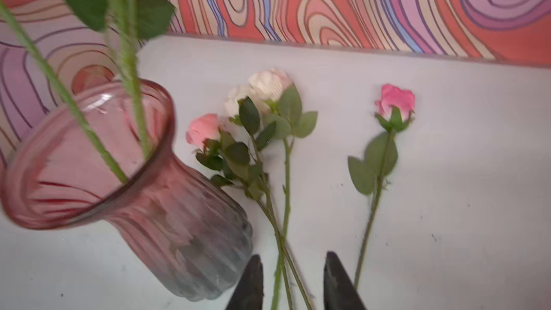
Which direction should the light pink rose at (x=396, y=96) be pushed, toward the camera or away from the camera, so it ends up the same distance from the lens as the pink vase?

toward the camera

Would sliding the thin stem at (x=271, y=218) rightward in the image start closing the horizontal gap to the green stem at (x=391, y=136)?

yes

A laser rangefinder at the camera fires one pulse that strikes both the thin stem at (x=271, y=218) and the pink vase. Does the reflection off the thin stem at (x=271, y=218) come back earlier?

no

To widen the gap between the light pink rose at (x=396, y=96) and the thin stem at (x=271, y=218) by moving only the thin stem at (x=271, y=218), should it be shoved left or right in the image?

left

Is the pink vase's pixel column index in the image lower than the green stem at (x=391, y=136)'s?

yes

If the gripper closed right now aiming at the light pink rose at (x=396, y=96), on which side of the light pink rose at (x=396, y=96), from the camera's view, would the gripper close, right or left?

left

